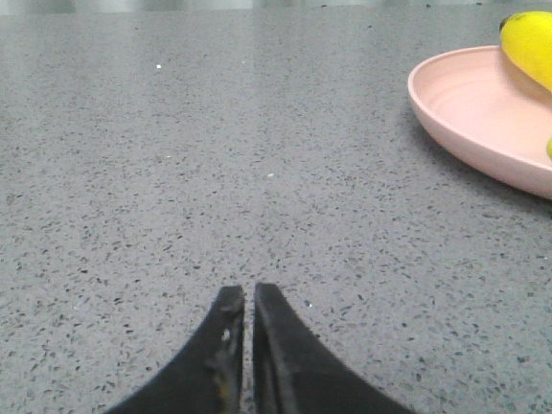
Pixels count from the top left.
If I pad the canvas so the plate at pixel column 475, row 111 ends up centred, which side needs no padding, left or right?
Left.

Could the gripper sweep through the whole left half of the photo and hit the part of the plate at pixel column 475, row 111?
No.

